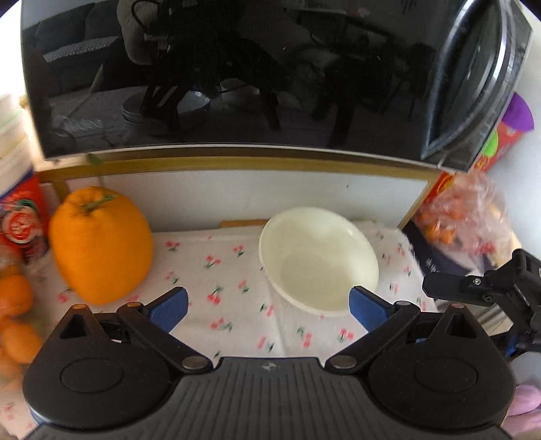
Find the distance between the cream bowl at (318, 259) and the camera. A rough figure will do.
about 0.26m
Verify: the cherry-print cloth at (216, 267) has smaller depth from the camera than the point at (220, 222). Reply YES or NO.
YES
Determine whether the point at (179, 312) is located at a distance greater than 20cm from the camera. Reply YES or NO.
NO
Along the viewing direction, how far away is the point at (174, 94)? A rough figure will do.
about 0.13m
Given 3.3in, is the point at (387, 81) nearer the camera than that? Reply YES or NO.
NO
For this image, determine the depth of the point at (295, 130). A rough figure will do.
about 0.17m
